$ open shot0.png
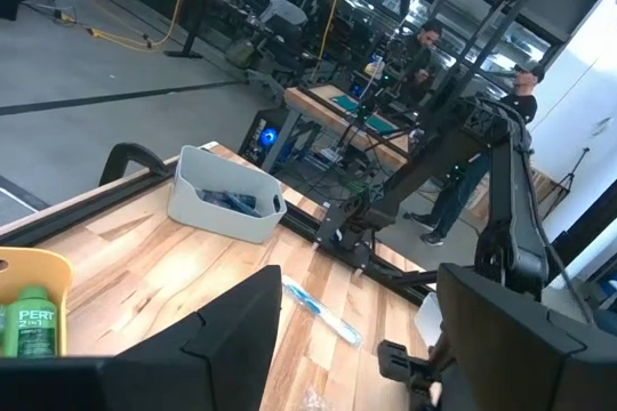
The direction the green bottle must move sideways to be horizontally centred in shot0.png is right.
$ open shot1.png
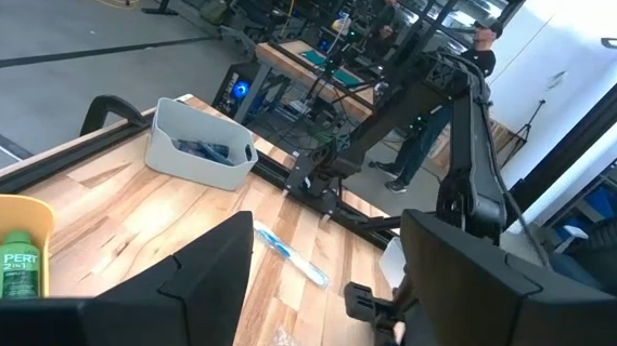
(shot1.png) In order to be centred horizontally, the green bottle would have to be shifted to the right.
